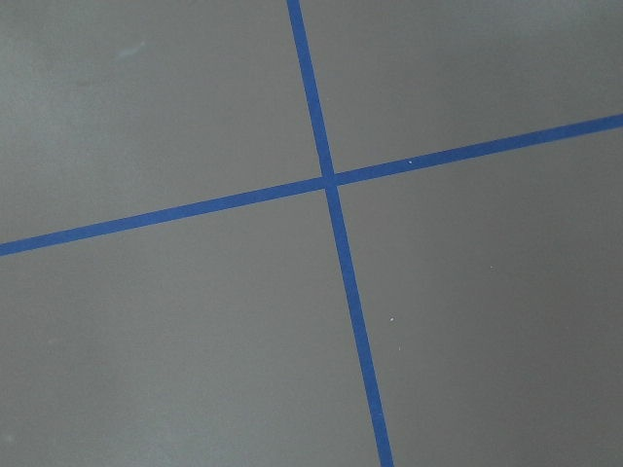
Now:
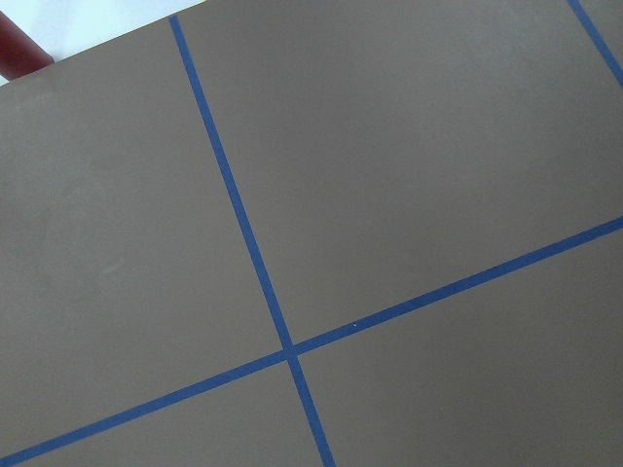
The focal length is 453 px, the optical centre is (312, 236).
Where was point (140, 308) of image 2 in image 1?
[160, 104]
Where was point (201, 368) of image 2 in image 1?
[224, 182]
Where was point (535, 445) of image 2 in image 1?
[584, 319]
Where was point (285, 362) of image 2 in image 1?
[322, 191]
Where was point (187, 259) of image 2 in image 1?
[222, 53]
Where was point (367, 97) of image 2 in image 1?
out of view
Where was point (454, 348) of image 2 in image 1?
[518, 205]
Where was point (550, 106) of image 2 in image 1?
out of view
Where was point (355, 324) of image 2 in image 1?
[411, 161]
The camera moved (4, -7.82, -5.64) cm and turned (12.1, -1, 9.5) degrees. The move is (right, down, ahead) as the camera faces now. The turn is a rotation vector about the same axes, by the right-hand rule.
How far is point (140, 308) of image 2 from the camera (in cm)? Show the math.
Same point in image 1: (160, 104)
Lens distortion: small
Without the rotation = (160, 104) rotated by (-12.1, 1, -9.5) degrees = (162, 228)
Shift in y = 228 − 308 = -80 px
Pixels from centre = 228 − 236 = -8 px
Depth = (focal length × move down − pixels from centre × move ahead) ÷ shift = (453 × (-7.82) − (-8) × (-5.64)) ÷ (-80) = (-3542.46 − 45.12) ÷ (-80) = -3587.58 ÷ (-80) = 44.8 cm
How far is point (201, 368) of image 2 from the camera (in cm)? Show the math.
Same point in image 1: (224, 182)
Lens distortion: small
Without the rotation = (224, 182) rotated by (-12.1, 1, -9.5) degrees = (232, 292)
Shift in y = 292 − 368 = -76 px
Pixels from centre = 292 − 236 = 56 px
Depth = (focal length × move down − pixels from centre × move ahead) ÷ shift = (453 × (-7.82) − 56 × (-5.64)) ÷ (-76) = (-3542.46 − (-315.84)) ÷ (-76) = -3226.62 ÷ (-76) = 42.5 cm
